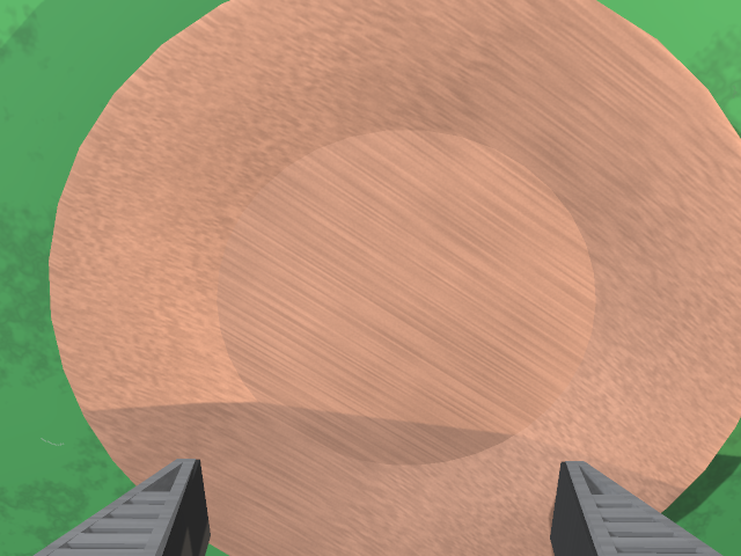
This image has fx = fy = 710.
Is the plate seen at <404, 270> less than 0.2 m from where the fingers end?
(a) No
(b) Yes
b
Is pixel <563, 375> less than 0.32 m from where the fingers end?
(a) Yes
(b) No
a
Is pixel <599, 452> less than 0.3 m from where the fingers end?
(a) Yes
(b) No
a
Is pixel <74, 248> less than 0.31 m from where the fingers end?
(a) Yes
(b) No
a
